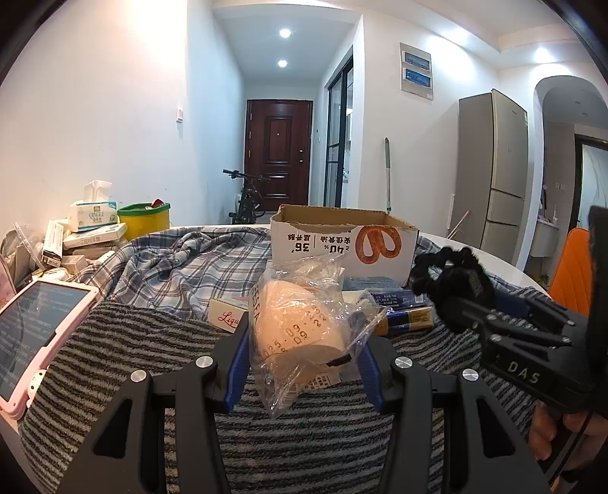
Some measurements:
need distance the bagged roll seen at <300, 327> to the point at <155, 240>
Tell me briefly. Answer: That's roughly 424 mm.
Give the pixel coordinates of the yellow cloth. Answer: I don't see a yellow cloth.
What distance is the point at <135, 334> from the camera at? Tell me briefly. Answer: Looks like 144 mm.
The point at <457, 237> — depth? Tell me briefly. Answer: Roughly 1718 mm.
